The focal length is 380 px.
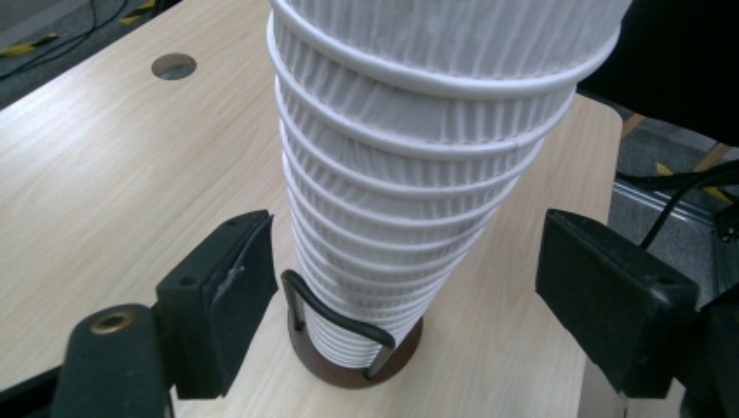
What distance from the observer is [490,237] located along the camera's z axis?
1.203 feet

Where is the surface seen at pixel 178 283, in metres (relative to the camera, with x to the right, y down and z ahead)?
(-0.033, 0.013, 0.064)

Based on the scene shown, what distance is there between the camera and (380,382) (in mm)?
278

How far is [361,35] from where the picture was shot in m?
0.071

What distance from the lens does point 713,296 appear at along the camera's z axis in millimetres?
1110

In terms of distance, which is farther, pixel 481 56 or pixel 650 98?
pixel 650 98

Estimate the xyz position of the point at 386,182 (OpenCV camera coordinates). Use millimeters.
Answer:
(4, -7, 98)

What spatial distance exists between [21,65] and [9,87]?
0.111 meters

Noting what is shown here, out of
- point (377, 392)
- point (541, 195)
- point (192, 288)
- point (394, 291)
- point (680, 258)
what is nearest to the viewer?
point (192, 288)

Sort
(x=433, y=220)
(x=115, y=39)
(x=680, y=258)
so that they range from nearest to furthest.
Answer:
(x=433, y=220) → (x=680, y=258) → (x=115, y=39)

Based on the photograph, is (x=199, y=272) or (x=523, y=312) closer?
(x=199, y=272)

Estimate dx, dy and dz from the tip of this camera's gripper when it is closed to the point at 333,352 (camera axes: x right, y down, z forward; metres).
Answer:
(-0.034, 0.089, 0.140)

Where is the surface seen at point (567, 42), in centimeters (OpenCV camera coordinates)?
(3.8, -3.2, 7.3)

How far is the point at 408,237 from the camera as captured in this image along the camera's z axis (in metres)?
0.117

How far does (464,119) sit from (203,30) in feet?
1.676

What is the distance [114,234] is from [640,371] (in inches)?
14.61

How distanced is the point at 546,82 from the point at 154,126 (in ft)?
1.349

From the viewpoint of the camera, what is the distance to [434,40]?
0.068 metres

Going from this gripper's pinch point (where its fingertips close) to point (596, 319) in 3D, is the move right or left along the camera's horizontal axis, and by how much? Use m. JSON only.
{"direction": "right", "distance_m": 0.033}

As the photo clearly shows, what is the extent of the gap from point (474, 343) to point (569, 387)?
8.0cm

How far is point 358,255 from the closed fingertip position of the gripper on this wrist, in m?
0.023

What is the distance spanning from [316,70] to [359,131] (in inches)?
0.64

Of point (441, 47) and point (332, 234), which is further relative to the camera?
point (332, 234)

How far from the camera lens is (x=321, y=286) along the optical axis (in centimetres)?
17.0

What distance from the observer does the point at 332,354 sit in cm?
25.8

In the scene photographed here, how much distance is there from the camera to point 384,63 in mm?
73

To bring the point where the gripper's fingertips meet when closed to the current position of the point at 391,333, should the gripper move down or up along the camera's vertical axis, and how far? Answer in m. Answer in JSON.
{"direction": "down", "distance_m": 0.059}
